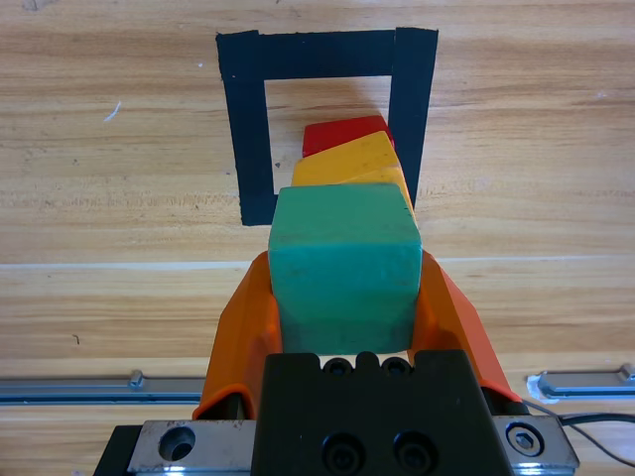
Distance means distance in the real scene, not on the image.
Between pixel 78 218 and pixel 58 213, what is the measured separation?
0.012 metres

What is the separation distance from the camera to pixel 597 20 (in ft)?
0.576

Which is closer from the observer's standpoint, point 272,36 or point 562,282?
point 272,36

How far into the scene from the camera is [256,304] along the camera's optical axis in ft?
0.349

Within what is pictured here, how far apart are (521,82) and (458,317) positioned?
0.489 ft

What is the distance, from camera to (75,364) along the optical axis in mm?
306

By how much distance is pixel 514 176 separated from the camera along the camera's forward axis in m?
0.217

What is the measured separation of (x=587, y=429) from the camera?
356 millimetres

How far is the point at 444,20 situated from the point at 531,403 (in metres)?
0.313

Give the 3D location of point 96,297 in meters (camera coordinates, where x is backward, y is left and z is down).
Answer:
(-0.268, 0.152, 0.039)

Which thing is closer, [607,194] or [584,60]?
[584,60]

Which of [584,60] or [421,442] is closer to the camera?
[421,442]

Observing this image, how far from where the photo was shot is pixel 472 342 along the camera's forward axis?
3.62 inches

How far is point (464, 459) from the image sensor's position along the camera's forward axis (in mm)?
60

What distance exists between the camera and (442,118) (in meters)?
0.200

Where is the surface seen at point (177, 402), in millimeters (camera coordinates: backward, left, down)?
(-308, 111, 128)

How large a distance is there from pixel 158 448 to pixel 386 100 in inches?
6.96
